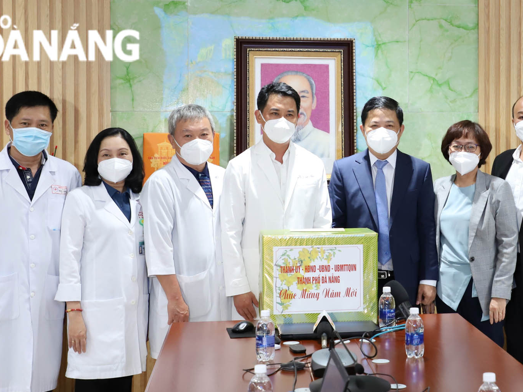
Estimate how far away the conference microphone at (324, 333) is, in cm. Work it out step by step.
Edges: (319, 320), (333, 346)
Actual size parallel to the image plane ≈ 10.5 cm
Apparent size = sqrt((333 - 319)^2 + (346 - 320)^2) = 30 px
Focal length ≈ 580 px
Depth = focal length * actual size / apparent size = 580 * 10.5 / 30 = 203.0 cm
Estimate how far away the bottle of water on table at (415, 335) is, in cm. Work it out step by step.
Edges: (414, 307), (414, 358)
Actual size parallel to the image plane ≈ 16.9 cm
Apparent size = 358 - 307 = 51 px
Depth = focal length * actual size / apparent size = 580 * 16.9 / 51 = 192.2 cm
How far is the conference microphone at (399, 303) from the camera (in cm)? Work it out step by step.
Edges: (392, 280), (406, 319)
Actual size parallel to the image plane ≈ 17.1 cm
Apparent size = sqrt((406 - 392)^2 + (319 - 280)^2) = 41 px
Depth = focal length * actual size / apparent size = 580 * 17.1 / 41 = 241.9 cm
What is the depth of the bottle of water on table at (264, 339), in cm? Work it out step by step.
Edges: (265, 309), (265, 363)
Actual size parallel to the image plane ≈ 17.6 cm
Apparent size = 363 - 309 = 54 px
Depth = focal length * actual size / apparent size = 580 * 17.6 / 54 = 189.0 cm
